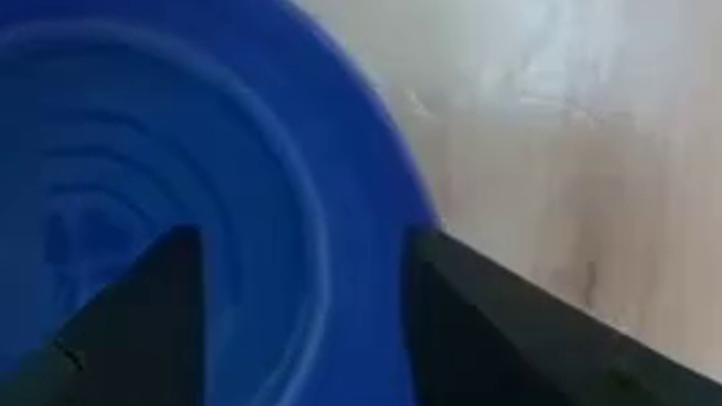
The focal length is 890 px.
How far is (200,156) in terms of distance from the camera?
0.156 metres

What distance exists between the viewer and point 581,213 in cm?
16.2

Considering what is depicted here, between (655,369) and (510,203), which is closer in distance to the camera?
(655,369)

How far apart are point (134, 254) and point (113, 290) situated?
0.076 metres

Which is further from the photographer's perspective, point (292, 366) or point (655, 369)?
point (292, 366)

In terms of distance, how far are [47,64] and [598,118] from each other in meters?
0.096

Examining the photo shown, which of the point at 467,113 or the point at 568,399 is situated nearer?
the point at 568,399

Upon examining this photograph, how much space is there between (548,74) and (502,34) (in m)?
0.011

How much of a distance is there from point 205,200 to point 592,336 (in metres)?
0.091

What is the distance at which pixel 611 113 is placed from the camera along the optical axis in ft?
0.523

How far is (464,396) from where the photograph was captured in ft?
0.295

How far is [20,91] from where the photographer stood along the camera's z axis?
149 mm

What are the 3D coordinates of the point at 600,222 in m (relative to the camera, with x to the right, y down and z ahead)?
(0.040, 0.003, 0.162)

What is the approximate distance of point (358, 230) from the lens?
0.161m

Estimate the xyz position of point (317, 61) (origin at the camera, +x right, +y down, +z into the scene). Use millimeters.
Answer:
(-8, -24, 151)

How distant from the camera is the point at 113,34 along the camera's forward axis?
14.9 centimetres

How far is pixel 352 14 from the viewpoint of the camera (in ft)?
0.502

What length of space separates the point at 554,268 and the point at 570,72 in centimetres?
3.4

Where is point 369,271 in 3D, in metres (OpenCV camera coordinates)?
(0.001, 0.012, 0.161)

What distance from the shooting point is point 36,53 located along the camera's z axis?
14.8 cm
